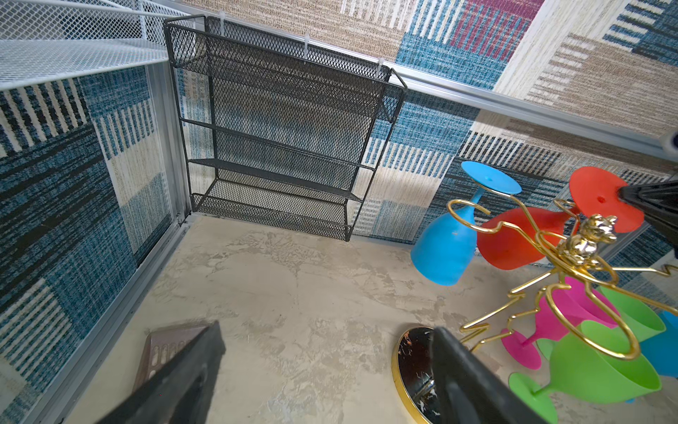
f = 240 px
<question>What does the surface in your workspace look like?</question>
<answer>A beige, marble-patterned surface</answer>
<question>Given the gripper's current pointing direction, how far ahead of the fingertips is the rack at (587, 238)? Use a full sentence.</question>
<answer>Projected onto the approach axis, the distance from the fingertips to the rack at (587, 238) comes to 121 millimeters.</answer>
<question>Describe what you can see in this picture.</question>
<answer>A black mesh rack stands at the back of a beige marbled surface, with colourful plastic goblets on a gold wire holder to the right, a round gold-rimmed object near the gripper, and patterned fabric behind.</answer>
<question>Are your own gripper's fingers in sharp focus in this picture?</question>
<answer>No, the dark fingers at the bottom edge are blurry.</answer>
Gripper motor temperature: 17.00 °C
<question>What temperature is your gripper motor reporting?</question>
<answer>17.00 °C</answer>
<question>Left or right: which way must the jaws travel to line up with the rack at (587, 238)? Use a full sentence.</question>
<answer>Compared with the jaws, the rack at (587, 238) is off to the right.</answer>
